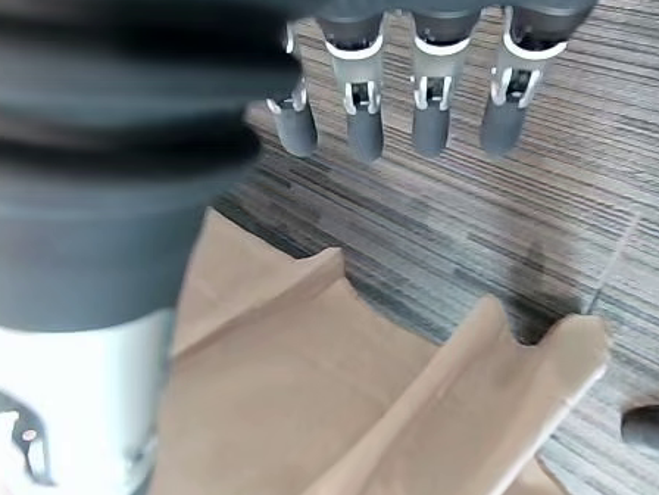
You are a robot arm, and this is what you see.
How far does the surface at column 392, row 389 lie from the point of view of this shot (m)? 0.469 metres
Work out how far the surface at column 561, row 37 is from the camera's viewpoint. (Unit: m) 0.107 metres
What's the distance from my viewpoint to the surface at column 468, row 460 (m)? 0.389 metres
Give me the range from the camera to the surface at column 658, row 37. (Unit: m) 0.517 metres
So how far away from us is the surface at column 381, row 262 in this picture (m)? 0.801 metres
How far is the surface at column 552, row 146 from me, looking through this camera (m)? 0.608 metres
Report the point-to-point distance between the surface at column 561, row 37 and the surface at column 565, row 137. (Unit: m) 0.561 metres
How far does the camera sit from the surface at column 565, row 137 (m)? 0.596 metres
